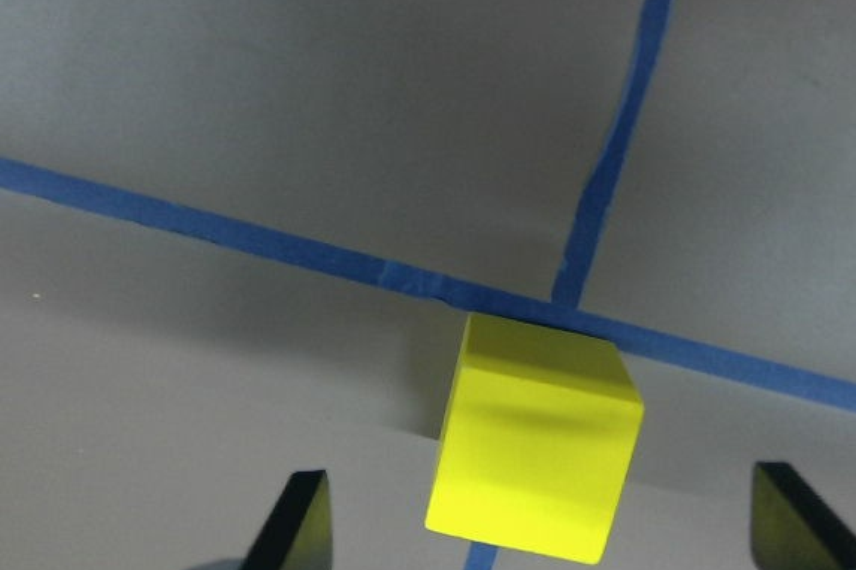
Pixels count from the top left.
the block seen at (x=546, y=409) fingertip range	0.025 meters.
